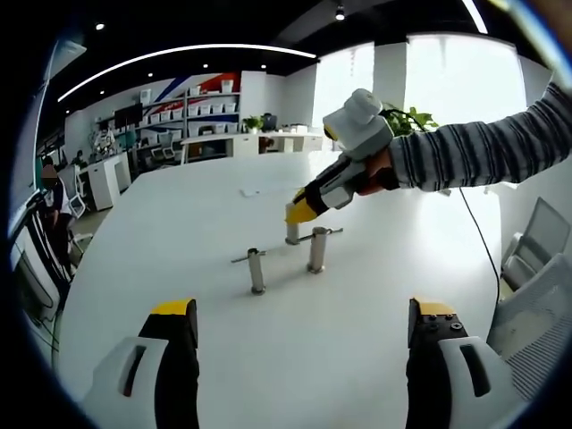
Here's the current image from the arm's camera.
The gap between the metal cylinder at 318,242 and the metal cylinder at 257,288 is 0.068 m.
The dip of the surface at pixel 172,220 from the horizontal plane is 0°.
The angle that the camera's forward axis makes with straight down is 62°.
